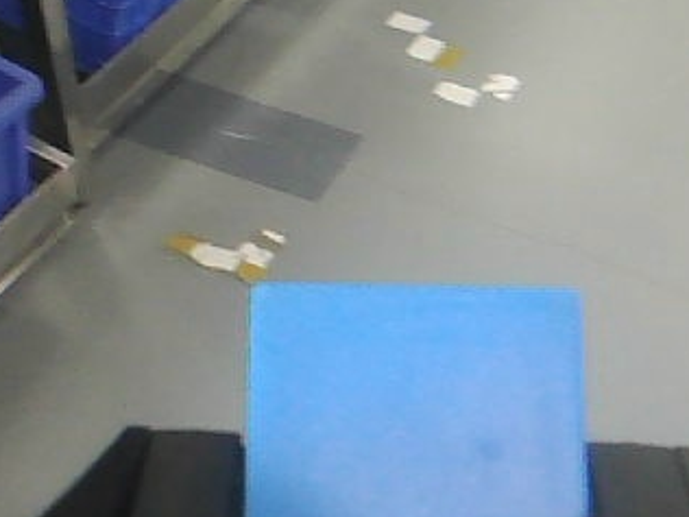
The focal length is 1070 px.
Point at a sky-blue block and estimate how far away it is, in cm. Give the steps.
Pixel: (417, 491)
Endpoints: (247, 459), (585, 459)
Size in pixels = 585 - 247 = 338 px
Actual size ≈ 3.9 cm
Distance from the camera = focal length * actual size / size in pixels = 1070 * 3.9 / 338 = 12.3 cm
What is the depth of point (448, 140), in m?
1.728
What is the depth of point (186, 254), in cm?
152.2
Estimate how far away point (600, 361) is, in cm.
142.9
